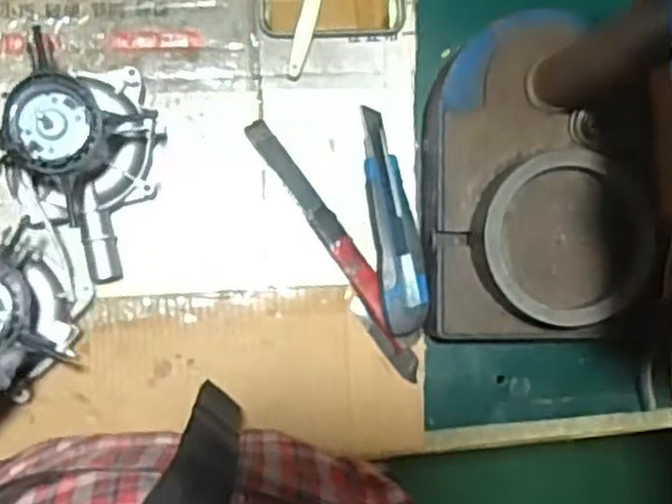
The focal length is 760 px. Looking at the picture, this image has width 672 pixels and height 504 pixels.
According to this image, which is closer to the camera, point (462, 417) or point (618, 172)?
point (618, 172)

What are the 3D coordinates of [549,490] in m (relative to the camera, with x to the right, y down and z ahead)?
(0.376, 0.422, 1.346)

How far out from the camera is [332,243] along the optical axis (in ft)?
1.963

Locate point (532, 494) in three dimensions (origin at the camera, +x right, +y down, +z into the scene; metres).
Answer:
(0.349, 0.431, 1.352)

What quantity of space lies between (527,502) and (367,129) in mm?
976

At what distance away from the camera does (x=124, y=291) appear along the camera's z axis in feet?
1.919

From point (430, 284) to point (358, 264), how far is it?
0.191ft

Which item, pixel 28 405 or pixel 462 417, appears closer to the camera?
pixel 28 405

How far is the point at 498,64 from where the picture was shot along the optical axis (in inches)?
22.83

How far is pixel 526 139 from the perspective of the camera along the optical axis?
1.920 ft

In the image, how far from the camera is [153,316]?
23.05 inches

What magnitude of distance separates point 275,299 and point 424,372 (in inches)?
5.26

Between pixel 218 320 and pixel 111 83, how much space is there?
0.649 feet

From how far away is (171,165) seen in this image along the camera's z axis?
593mm

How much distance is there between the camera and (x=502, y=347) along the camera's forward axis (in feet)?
2.041

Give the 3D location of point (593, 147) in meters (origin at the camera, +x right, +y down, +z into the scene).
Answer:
(0.197, -0.081, 0.585)

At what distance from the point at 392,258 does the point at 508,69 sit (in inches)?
6.66

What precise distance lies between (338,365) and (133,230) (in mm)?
194

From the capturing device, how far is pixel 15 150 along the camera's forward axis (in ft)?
1.580

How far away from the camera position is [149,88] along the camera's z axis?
0.585 metres
